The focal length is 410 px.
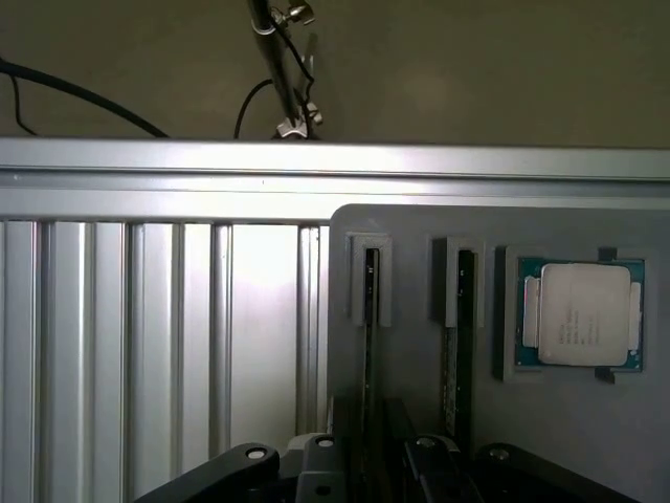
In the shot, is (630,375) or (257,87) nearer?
(630,375)

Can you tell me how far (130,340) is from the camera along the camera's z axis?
18.6 cm

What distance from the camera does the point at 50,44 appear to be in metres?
1.026

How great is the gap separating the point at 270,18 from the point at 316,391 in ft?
1.012

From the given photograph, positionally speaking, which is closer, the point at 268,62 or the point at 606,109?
the point at 268,62

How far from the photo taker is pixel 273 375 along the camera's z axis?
7.38 inches

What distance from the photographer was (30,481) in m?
0.183

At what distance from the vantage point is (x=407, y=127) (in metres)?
1.039

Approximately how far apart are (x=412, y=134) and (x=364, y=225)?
0.927 metres

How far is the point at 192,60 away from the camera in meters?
1.031

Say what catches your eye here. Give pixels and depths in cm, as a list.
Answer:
- processor chip (583,315): 16.8 cm
- ram stick (369,347): 17.5 cm
- grey holder (414,263): 17.9 cm

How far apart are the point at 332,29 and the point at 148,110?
0.507 meters

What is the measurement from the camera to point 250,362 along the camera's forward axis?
18.7 centimetres

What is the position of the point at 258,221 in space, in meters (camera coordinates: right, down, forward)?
(-0.035, -0.016, 0.188)

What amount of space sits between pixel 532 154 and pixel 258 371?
161 millimetres

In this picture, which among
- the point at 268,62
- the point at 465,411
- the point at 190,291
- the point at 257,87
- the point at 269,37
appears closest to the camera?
the point at 465,411

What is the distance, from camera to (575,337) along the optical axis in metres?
0.168

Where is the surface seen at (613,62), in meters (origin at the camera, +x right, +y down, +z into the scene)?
(0.727, -0.504, 1.059)
